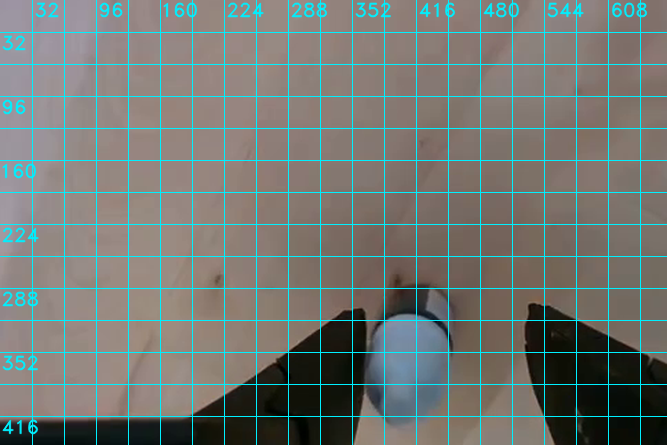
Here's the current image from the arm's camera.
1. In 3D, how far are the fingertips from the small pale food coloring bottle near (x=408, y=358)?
24 millimeters
